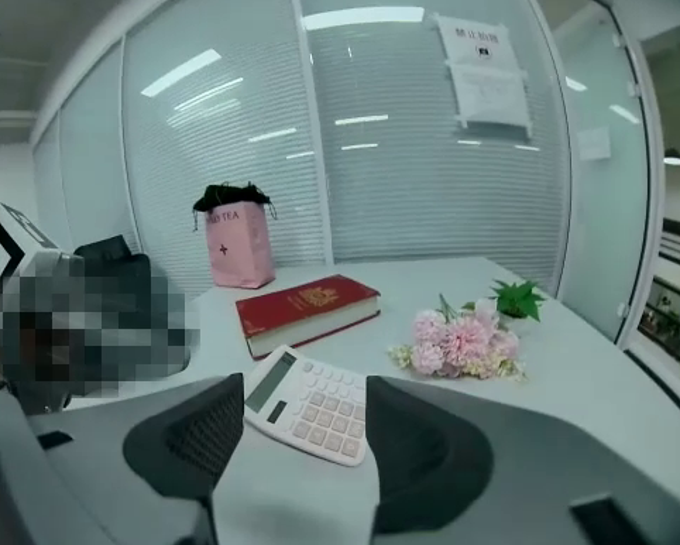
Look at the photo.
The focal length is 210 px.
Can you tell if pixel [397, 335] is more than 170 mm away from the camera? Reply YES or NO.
YES
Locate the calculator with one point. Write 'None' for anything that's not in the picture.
[312, 408]
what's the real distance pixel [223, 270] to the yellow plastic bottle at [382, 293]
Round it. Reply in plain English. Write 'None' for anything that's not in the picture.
None
